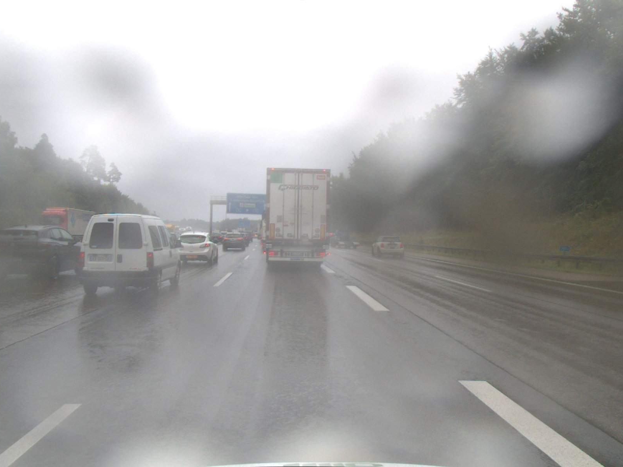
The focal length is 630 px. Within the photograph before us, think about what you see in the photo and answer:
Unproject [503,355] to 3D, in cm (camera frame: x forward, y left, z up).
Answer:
(793, -241, -146)

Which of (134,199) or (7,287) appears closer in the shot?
(134,199)

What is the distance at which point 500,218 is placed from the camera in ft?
194

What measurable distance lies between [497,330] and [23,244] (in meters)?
13.6

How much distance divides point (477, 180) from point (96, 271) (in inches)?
2421

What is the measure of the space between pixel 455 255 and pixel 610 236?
1805 centimetres

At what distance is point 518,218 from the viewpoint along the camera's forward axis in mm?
56226

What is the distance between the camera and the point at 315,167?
25.4 m

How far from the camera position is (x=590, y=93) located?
4355cm

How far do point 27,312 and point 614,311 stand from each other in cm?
1504

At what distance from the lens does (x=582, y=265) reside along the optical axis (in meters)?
31.6

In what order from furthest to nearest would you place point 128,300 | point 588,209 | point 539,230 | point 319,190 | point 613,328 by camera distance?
point 539,230 > point 588,209 > point 319,190 > point 128,300 > point 613,328

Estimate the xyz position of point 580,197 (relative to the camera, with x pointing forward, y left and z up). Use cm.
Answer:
(4385, -1860, 241)

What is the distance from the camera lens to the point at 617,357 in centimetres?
813

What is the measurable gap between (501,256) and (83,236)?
112 feet

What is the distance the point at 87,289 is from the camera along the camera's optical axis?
14216 millimetres

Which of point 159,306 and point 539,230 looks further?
point 539,230

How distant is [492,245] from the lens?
46047 millimetres

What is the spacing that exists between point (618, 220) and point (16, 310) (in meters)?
29.1

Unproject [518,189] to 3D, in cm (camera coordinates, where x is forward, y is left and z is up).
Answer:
(5613, -1836, 370)

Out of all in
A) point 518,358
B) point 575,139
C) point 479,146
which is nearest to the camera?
point 518,358

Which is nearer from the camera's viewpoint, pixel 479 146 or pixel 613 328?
pixel 613 328

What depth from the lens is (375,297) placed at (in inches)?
590
